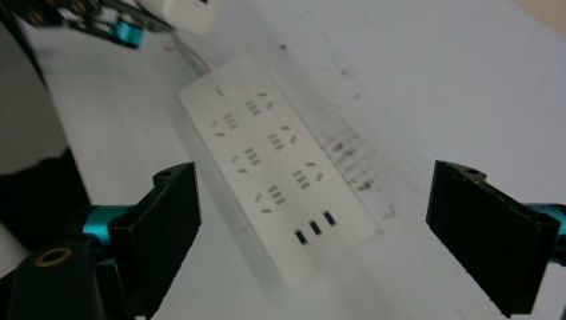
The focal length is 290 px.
1. the power strip at (311, 222) how wide
(in millimeters)
85 mm
2. Compute the real length of the power strip at (311, 222). (in millimeters)
208 mm
